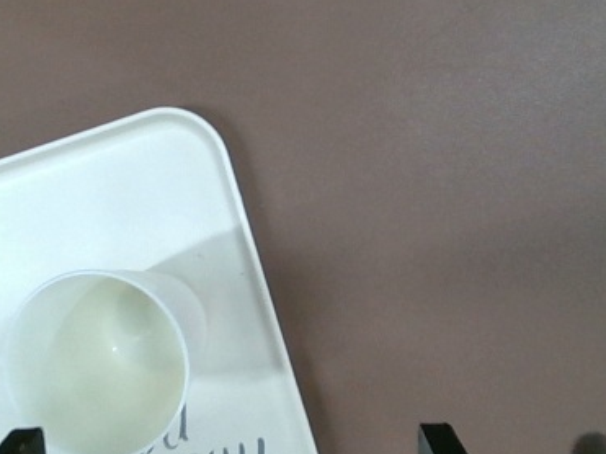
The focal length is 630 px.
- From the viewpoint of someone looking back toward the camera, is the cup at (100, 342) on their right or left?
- Right
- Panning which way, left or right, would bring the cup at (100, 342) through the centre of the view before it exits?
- Left
